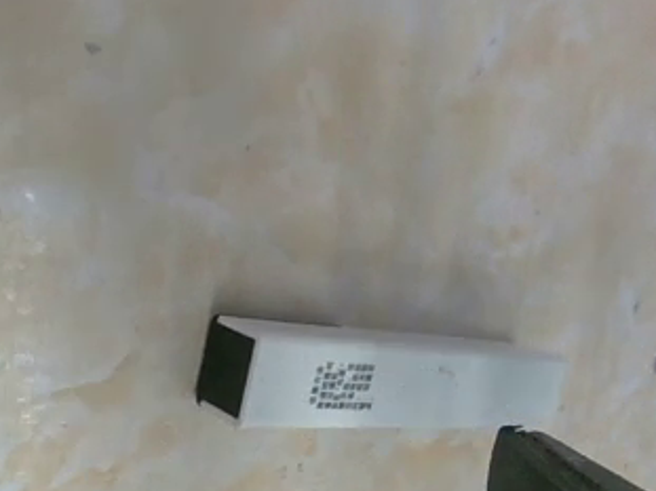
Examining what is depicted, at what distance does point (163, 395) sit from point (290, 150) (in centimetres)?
8.3

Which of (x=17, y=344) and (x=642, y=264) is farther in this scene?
(x=642, y=264)

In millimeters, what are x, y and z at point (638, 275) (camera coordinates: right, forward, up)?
(136, 421, -14)

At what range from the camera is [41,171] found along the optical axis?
0.231m

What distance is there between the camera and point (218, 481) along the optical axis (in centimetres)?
28.8

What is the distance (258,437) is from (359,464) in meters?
0.051

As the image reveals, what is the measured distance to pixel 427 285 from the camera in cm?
33.3

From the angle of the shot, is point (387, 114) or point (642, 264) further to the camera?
point (642, 264)

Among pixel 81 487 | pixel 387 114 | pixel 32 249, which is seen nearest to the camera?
pixel 32 249

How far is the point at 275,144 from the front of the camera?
0.278 metres

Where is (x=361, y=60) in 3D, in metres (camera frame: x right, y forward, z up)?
(0.009, 0.294, 0.057)

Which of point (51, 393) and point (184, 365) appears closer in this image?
point (51, 393)

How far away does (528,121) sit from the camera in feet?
1.152

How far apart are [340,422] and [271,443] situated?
0.101 feet

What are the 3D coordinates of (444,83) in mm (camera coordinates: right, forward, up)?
(38, 320, 54)

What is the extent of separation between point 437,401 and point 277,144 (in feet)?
0.339

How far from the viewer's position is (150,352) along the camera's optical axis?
0.262 m

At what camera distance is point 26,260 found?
0.761 ft

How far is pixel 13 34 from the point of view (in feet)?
0.723

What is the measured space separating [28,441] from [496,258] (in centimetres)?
19.1

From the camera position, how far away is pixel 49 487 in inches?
9.75

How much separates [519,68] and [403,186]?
66 millimetres

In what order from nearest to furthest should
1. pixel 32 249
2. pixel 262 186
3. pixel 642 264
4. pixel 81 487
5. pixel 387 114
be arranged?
pixel 32 249 → pixel 81 487 → pixel 262 186 → pixel 387 114 → pixel 642 264
